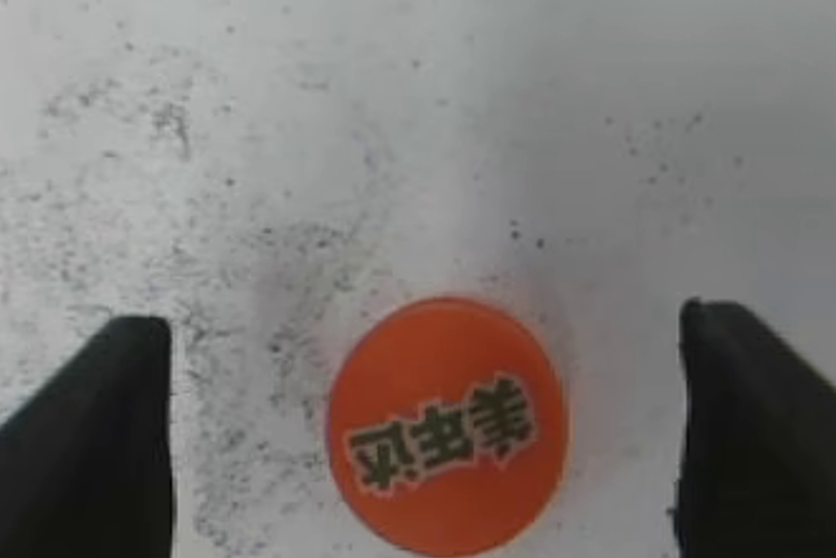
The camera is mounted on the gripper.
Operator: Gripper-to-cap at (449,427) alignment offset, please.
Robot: Right: 3 millimetres / down: 15 millimetres.
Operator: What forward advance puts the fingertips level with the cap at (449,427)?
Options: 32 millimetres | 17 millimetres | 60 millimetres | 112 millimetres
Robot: 17 millimetres
